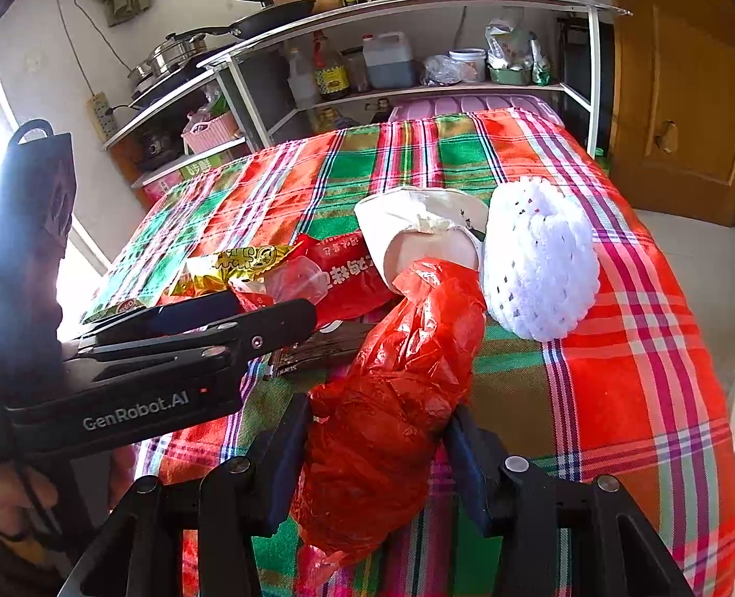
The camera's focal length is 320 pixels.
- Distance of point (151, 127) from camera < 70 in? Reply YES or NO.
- YES
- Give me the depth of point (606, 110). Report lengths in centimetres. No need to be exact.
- roughly 68 cm
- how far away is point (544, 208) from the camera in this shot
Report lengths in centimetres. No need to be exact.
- roughly 11 cm
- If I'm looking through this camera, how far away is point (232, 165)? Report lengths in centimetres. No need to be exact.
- roughly 41 cm
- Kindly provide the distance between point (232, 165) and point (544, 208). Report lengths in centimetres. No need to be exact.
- roughly 43 cm
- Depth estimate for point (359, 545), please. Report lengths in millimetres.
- roughly 86 mm
